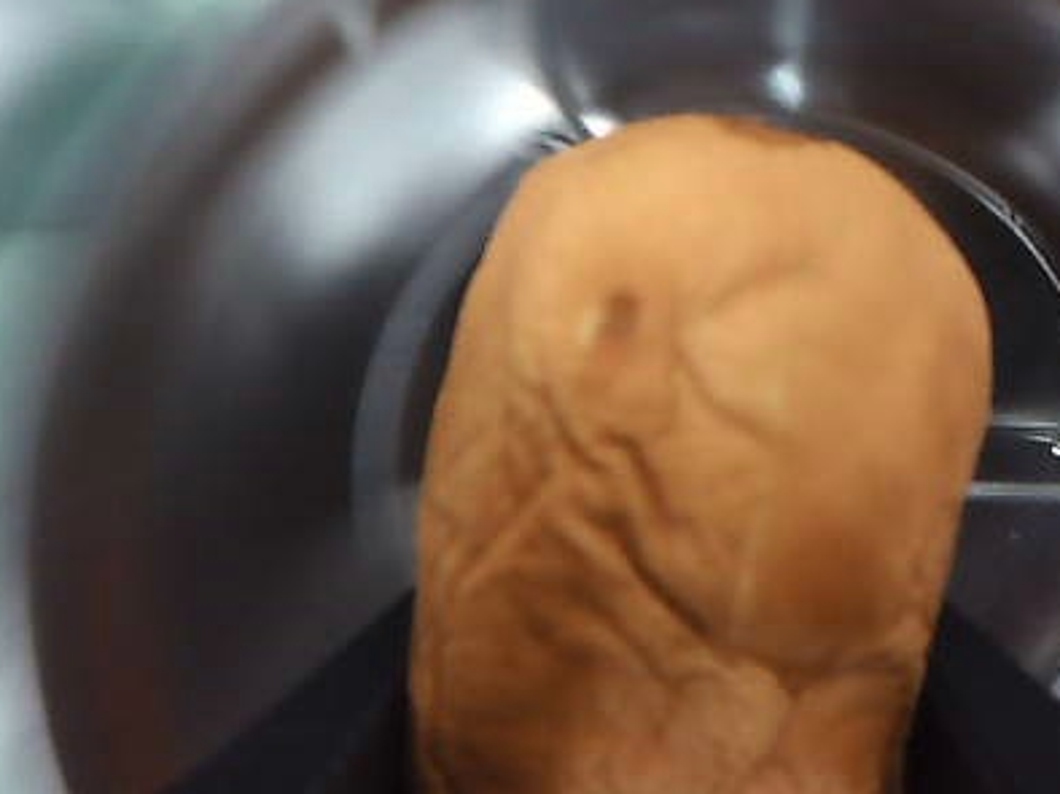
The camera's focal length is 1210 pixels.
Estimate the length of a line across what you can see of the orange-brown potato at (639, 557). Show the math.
True size ≈ 4.1 cm
Endpoints: (418, 505), (936, 628)
Apparent size = sqrt((936 - 418)^2 + (628 - 505)^2) = 532 px
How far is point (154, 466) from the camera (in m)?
0.144
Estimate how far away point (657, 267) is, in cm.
8.7
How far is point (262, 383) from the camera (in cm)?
15.0
